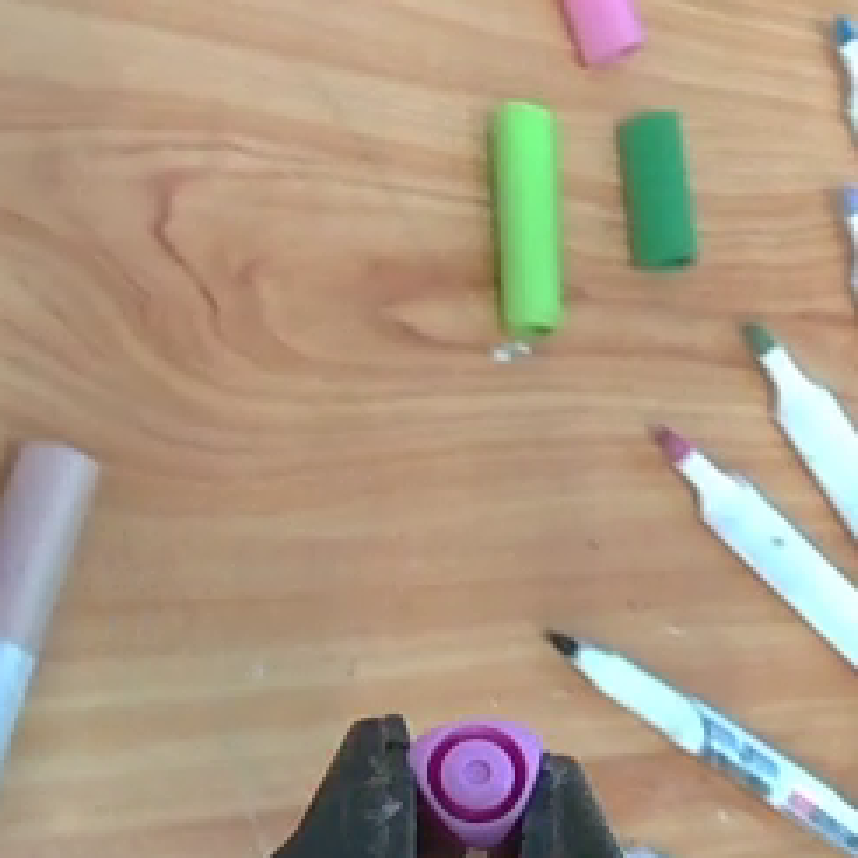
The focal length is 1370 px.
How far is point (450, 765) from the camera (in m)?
0.13
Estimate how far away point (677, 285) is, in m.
0.29
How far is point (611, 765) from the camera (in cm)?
26.9
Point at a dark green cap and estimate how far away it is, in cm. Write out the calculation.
Location: (656, 190)
Edge pixels: (647, 113), (667, 269)
Apparent span = sqrt((667 - 647)^2 + (269 - 113)^2) = 157 px
Actual span ≈ 3.2 cm
Distance = focal length * actual span / apparent span = 1370 * 3.2 / 157 = 27.9 cm
